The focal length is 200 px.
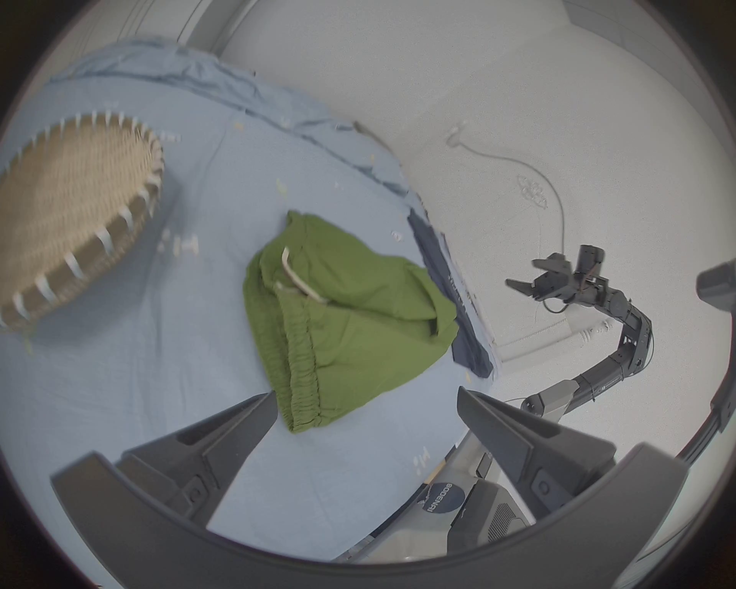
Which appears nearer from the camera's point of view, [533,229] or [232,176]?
[232,176]

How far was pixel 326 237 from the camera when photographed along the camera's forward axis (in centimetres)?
29.6

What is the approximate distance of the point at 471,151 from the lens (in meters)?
0.960

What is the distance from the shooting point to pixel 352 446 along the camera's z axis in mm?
209

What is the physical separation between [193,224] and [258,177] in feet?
0.572

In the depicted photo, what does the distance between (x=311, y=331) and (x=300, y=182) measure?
0.350 m

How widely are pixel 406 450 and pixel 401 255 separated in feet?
1.555

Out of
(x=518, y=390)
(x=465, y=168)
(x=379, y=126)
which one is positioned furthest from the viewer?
(x=379, y=126)

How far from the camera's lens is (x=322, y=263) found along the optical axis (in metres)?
0.265

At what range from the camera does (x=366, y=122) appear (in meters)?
1.309

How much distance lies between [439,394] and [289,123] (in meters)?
0.822

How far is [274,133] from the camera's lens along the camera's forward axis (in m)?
0.412

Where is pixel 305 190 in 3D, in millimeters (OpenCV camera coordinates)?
(-135, -225, 388)

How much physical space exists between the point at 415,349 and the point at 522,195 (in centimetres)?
100.5

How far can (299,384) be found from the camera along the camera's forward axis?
0.578 ft

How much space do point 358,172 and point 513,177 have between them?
810 millimetres

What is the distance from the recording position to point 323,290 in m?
0.248

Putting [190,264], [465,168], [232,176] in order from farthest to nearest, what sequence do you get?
[465,168] > [232,176] > [190,264]

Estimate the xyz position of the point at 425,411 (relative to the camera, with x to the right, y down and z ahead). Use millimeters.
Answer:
(107, 219, 331)

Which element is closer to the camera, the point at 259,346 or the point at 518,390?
the point at 259,346

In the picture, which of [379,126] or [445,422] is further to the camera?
[379,126]

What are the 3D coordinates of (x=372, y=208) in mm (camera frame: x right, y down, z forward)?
(13, -265, 585)

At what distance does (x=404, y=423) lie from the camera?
28.6 cm
